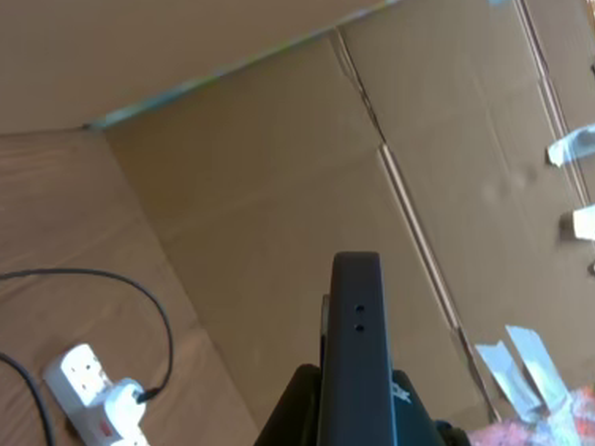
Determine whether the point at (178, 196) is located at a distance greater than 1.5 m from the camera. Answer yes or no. no
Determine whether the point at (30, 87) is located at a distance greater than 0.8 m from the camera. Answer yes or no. no
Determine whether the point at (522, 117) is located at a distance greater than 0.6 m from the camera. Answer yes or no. yes
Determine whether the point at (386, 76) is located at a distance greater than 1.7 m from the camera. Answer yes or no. no
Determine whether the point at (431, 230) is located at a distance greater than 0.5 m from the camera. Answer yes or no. yes
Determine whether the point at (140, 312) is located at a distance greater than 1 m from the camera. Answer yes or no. no
